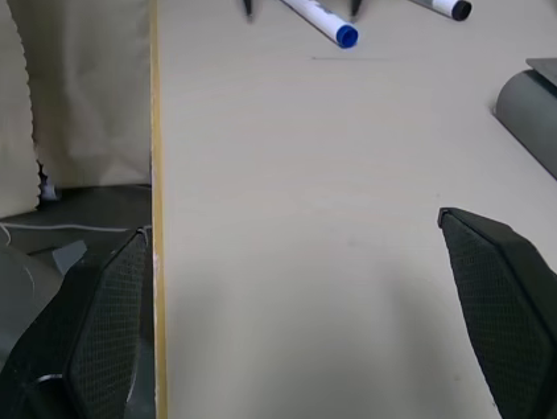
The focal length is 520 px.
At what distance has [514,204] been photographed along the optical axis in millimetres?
235

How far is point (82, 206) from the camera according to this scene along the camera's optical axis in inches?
48.79

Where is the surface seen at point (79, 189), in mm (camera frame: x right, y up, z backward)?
(-501, 51, -1285)

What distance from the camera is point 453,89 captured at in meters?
0.313

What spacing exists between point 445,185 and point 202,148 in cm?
12.0

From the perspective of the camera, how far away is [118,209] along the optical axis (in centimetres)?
124.0

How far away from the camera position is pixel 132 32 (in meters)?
1.074

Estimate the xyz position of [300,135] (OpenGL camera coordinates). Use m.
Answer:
(0.011, 0.039, -0.275)

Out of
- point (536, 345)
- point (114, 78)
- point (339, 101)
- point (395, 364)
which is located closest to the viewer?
point (536, 345)

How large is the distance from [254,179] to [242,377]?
0.344 feet

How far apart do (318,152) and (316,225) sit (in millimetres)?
54

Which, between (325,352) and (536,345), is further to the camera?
(325,352)

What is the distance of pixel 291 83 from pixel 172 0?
159mm

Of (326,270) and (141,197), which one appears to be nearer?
(326,270)

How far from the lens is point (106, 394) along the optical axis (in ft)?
0.302

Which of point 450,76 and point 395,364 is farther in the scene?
point 450,76

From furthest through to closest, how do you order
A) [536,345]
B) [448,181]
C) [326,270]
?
[448,181]
[326,270]
[536,345]

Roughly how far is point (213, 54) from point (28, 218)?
1026 mm

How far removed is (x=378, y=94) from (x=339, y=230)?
4.71 inches

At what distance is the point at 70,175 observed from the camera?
4.053 ft

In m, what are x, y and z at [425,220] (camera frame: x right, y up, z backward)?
(0.063, -0.004, -0.227)

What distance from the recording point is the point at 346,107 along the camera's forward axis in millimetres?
296

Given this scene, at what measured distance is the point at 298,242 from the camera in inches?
8.49
